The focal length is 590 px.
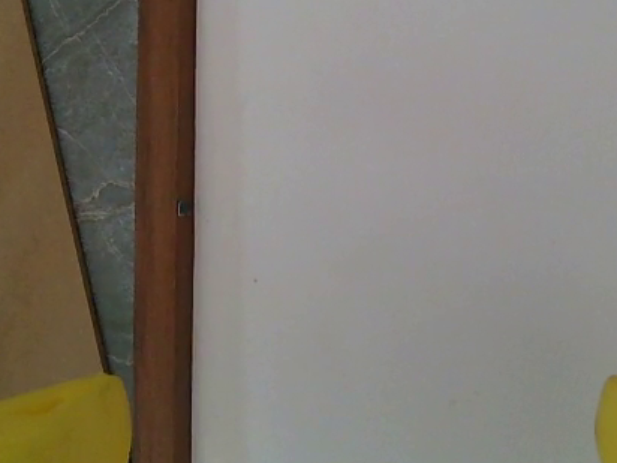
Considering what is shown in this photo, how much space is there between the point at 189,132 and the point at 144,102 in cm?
1.7

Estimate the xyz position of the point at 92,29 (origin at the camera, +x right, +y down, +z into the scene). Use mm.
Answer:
(-73, -69, 200)

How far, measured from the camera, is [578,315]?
148 millimetres

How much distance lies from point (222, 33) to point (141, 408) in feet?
0.391

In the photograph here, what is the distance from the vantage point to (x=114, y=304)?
20.6cm

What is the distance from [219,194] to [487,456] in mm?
109

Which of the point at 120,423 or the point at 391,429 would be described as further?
the point at 391,429

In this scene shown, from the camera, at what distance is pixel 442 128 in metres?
0.157

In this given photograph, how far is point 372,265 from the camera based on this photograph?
0.554 feet

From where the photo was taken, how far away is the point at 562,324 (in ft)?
0.492

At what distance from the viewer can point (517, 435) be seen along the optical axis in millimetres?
157

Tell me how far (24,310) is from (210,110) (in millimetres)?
103

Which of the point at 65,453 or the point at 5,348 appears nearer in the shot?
the point at 65,453

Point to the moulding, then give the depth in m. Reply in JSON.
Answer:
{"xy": [163, 129], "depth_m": 0.178}

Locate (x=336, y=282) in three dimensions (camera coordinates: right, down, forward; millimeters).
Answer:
(8, 15, 174)

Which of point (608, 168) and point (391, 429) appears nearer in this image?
point (608, 168)

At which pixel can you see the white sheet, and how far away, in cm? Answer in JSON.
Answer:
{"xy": [505, 129], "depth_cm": 15.1}

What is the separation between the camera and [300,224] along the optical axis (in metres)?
0.176

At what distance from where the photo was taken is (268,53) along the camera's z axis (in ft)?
0.575
